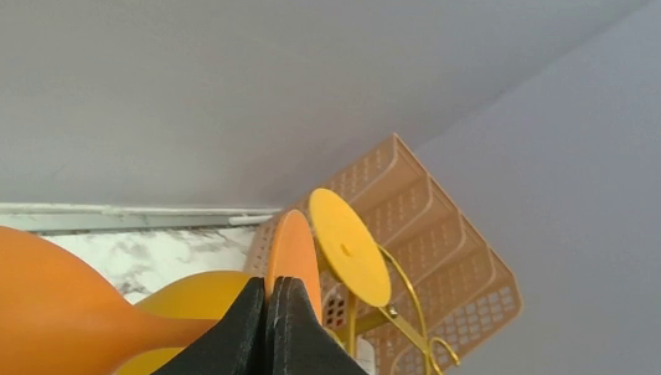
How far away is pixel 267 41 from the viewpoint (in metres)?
0.494

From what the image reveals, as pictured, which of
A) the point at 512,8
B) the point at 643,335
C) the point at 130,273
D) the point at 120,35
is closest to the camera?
the point at 120,35

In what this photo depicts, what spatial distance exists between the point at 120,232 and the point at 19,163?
17.1 cm

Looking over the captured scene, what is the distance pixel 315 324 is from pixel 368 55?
1.747 feet

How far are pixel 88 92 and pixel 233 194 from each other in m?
0.385

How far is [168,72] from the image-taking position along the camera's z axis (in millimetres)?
468

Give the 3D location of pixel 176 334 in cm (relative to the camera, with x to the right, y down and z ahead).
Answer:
(-4.8, 4.6, 16.3)

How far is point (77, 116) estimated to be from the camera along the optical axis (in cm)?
46.5

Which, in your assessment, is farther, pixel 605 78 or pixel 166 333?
pixel 605 78

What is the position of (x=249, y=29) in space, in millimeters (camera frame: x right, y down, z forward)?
(-70, -135, 464)

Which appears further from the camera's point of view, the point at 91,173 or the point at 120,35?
the point at 91,173

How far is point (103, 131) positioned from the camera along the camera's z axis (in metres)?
0.501

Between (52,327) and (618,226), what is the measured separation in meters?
0.924

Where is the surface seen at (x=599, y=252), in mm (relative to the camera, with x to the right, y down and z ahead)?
(443, 109, 906)

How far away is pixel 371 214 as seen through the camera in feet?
2.701

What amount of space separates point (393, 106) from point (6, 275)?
2.195 ft

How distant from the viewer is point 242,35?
470 mm

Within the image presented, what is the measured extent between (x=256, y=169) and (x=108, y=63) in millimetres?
357

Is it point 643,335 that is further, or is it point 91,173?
point 643,335

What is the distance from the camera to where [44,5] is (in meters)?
0.344

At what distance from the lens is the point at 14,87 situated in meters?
0.397

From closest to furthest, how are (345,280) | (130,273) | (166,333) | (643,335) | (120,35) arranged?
1. (166,333)
2. (345,280)
3. (120,35)
4. (130,273)
5. (643,335)

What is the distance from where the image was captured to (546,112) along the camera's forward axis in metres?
0.954
